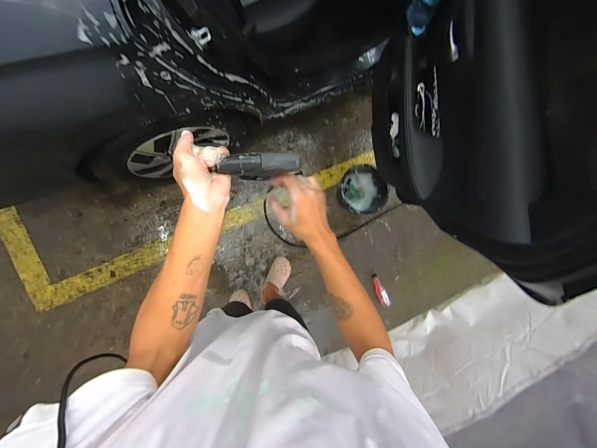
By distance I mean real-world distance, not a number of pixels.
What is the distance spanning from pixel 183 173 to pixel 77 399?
281 mm

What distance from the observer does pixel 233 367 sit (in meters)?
0.34

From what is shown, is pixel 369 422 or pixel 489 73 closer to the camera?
pixel 369 422

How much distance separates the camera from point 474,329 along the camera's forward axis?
1.03 meters

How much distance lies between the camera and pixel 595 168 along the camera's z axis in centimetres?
38.0

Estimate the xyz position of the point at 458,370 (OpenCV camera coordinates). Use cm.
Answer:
(52.8, 48.2, 84.1)

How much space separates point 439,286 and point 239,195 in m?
1.31

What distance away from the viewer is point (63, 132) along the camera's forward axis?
768 millimetres

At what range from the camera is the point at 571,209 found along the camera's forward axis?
41.5 centimetres

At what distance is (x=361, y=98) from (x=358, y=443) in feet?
5.51

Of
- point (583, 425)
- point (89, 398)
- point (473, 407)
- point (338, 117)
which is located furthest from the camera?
point (338, 117)

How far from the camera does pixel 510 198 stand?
1.733ft

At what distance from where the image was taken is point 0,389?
126.5 centimetres

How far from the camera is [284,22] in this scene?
96.4 cm

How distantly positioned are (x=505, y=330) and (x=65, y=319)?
197.1 cm

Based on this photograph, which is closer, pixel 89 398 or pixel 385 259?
pixel 89 398

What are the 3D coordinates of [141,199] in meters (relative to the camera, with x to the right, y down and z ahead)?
(-0.852, -0.133, 1.387)

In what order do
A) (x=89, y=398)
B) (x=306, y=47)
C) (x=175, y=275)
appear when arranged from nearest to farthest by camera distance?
1. (x=89, y=398)
2. (x=175, y=275)
3. (x=306, y=47)

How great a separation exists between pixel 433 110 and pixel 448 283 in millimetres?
1170

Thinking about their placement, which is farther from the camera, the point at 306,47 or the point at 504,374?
the point at 306,47

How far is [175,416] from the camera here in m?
0.24

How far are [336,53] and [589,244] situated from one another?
113.9 cm

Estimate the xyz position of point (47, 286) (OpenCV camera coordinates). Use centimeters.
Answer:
(-125.3, 31.0, 127.3)
